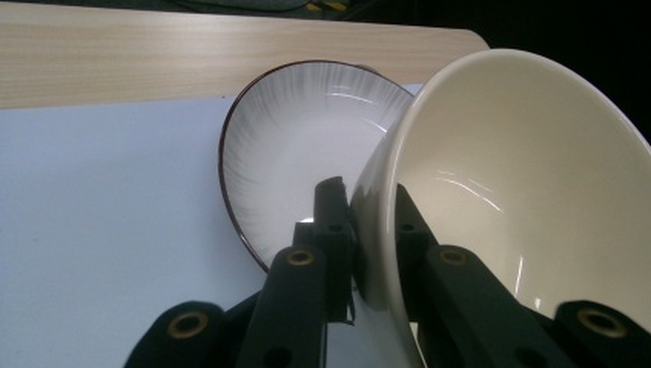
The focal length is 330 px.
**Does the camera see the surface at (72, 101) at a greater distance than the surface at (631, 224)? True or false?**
True

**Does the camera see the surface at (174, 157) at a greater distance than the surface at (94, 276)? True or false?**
True

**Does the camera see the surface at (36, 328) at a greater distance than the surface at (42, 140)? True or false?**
False

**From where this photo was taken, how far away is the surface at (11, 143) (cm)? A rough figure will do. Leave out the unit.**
16

